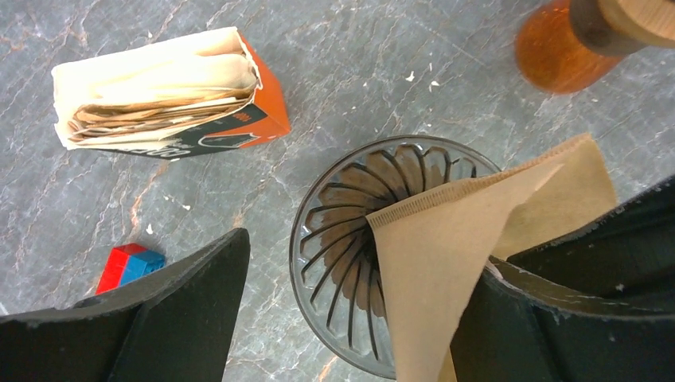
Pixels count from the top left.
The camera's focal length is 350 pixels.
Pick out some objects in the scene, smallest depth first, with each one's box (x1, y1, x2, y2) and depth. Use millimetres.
1. coffee filter box: [52, 27, 291, 159]; 240 mm
2. amber glass jar: [515, 0, 644, 93]; 283 mm
3. red and blue block: [96, 244, 166, 294]; 332 mm

